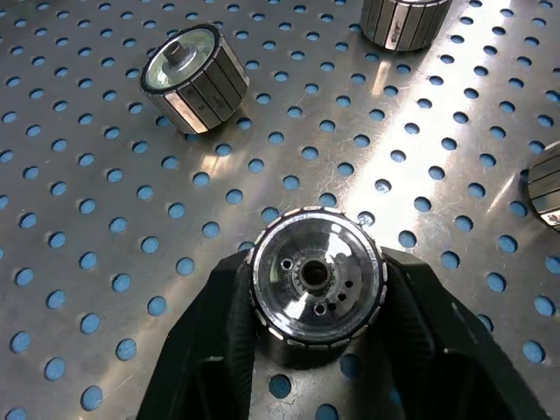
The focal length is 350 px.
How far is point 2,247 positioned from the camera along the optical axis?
128 mm

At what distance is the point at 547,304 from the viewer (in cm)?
10.9

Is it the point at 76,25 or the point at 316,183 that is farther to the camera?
the point at 76,25

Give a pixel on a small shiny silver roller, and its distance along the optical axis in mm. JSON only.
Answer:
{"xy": [317, 284], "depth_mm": 93}

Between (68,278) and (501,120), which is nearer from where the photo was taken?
(68,278)

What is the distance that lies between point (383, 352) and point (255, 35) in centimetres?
15.7

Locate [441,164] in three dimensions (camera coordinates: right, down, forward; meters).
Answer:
(0.063, -0.018, 0.133)

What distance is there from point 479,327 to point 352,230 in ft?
0.13

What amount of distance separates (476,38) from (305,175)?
114 mm

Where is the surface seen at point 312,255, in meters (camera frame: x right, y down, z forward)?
(0.009, 0.012, 0.095)

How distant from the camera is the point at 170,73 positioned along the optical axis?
5.12 inches

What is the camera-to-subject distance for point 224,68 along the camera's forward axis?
5.12 inches

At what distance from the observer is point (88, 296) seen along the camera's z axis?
117mm

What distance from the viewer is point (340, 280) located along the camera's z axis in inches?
3.58

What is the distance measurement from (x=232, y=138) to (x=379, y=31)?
3.35 inches

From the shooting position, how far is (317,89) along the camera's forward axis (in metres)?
0.16

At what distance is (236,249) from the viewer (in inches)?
4.77

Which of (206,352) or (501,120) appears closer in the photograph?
(206,352)
